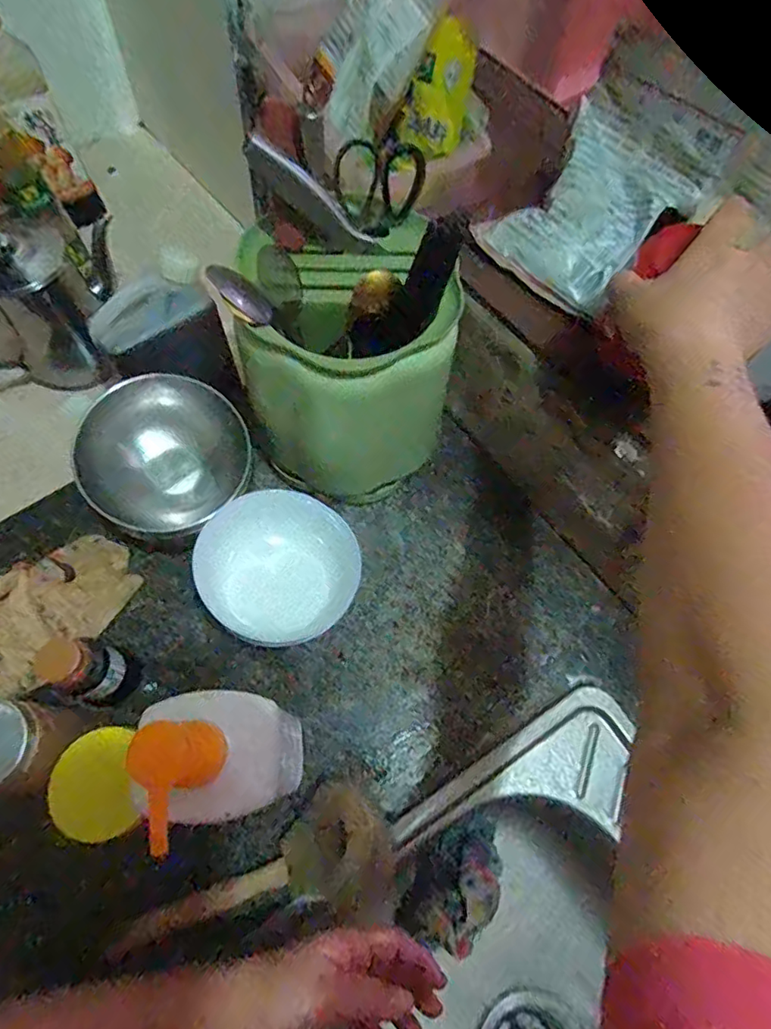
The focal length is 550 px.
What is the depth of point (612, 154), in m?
0.47
